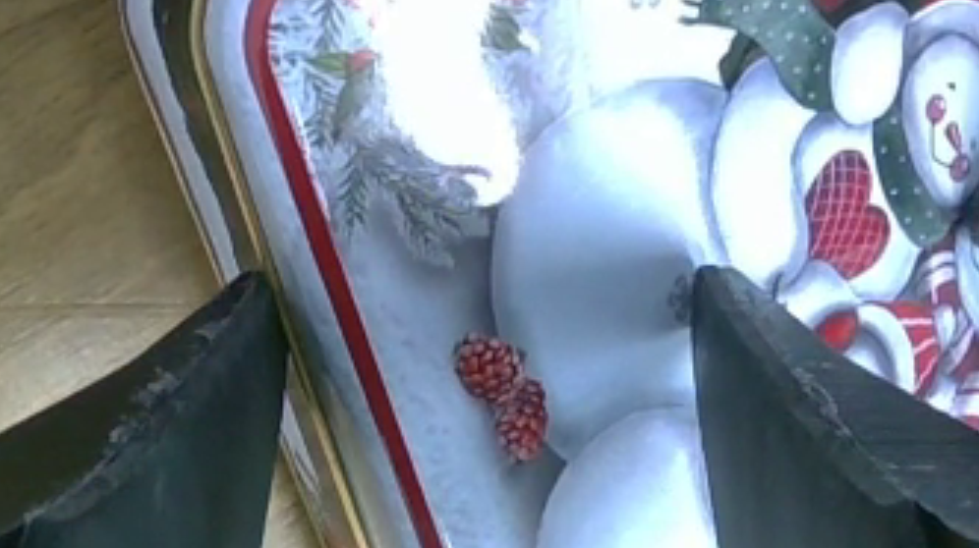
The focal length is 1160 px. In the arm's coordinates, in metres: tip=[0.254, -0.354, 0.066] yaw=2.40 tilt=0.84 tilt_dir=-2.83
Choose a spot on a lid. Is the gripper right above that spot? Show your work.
Lid: pixel (732, 125)
Spot straight below the gripper: (490, 280)
Gap right in the image ≈ 0.030 m
Gap up in the image ≈ 0.019 m
Image right, in the arm's axes = (cos(yaw), sin(yaw)) = (cos(2.40), sin(2.40)) = (-0.737, 0.675)
Image up, in the arm's axes = (-sin(yaw), cos(yaw)) = (-0.675, -0.737)
Move = gap right · image right + gap up · image up = 0.030 · (-0.737, 0.675) + 0.019 · (-0.675, -0.737) = (-0.035, 0.006) m
Target = tip + move = (0.254, -0.354) + (-0.035, 0.006) = (0.219, -0.348) m
Length of the move = √((-0.035)² + 0.006²) = 0.036 m
Lined up (within 0.02 m)? 0.036 ≥ 0.02, so no
